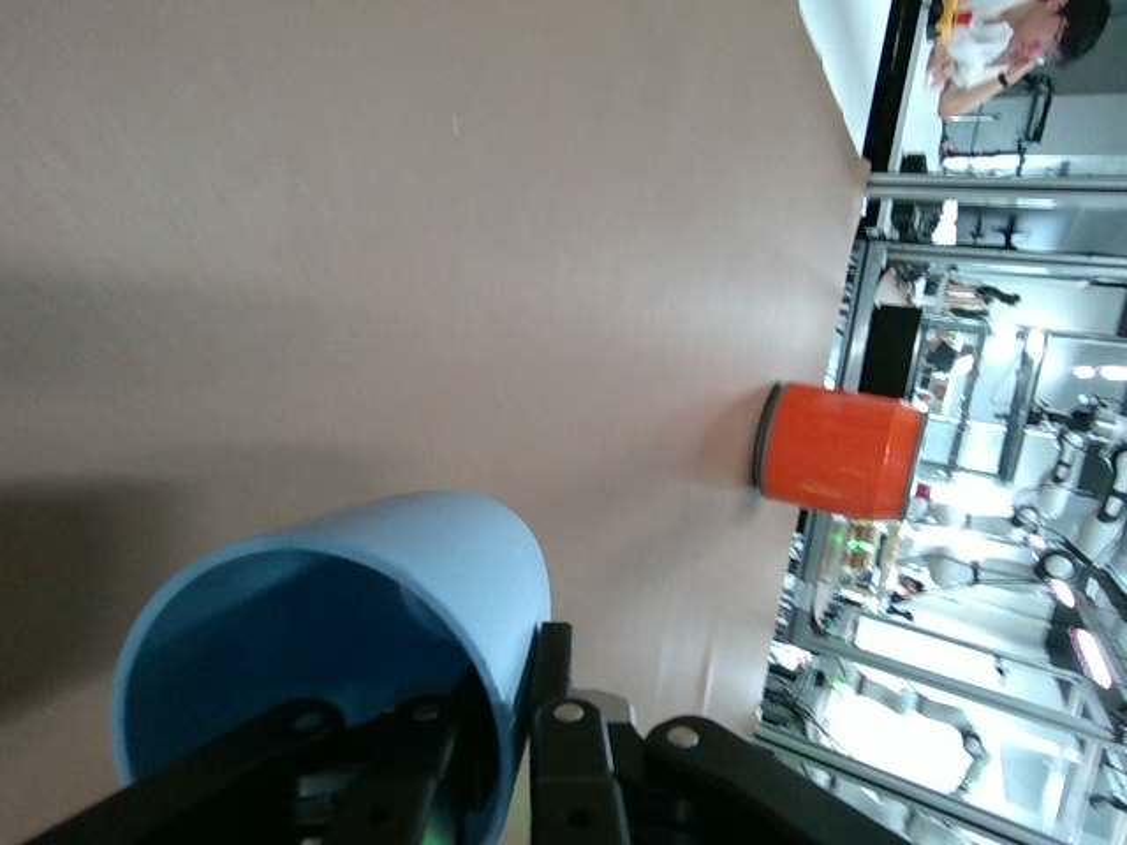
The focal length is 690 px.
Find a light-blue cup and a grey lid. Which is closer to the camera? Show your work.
Light-blue cup: at (449, 573), depth ~ 13.4 cm
Grey lid: at (765, 437), depth ~ 98.2 cm
Comparison: 13.4 < 98.2
Closer to the camera: light-blue cup
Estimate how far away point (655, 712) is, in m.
0.794
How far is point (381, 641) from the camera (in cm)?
20.4
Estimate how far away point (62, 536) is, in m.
0.202
